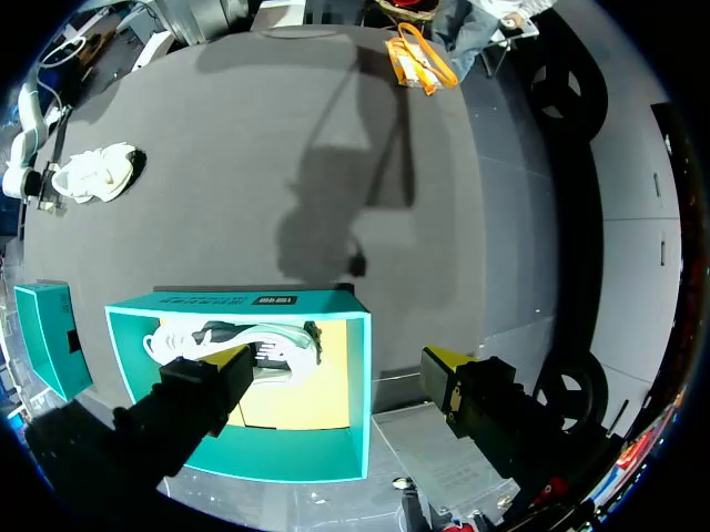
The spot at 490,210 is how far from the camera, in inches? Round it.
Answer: Around 49in.
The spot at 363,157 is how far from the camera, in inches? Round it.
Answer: Around 15in.
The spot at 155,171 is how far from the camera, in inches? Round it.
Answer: Around 13in.
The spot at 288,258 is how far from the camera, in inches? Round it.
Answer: Around 14in.
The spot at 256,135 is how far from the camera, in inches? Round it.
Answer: Around 14in.
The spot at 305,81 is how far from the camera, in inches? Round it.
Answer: Around 14in.
